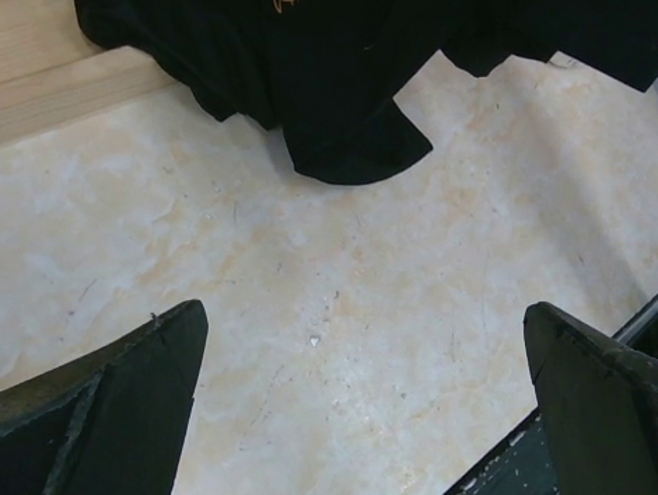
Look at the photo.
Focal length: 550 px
camera range to the surface at (x=636, y=111) (m) = 0.676
closest between the surface at (x=118, y=439) and the surface at (x=248, y=13) = surface at (x=118, y=439)
distance from camera to the surface at (x=249, y=205) (m) = 0.452
the surface at (x=447, y=394) depth (from camera) (m) = 0.474
